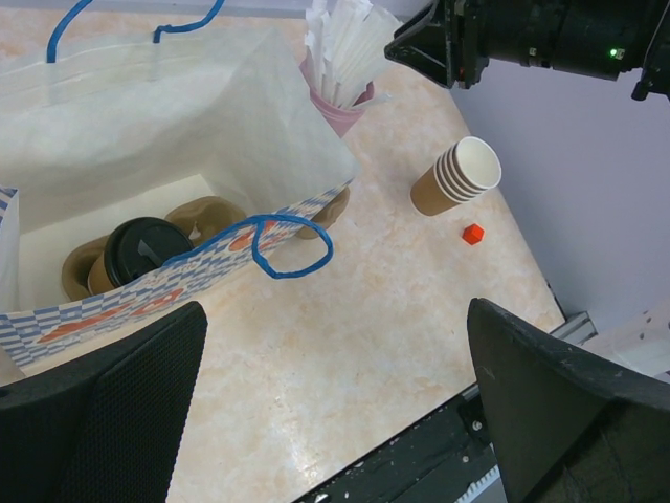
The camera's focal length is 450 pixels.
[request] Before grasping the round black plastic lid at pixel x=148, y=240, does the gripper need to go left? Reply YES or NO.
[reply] YES
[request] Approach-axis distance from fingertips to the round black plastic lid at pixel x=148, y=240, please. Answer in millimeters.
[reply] 200 millimeters
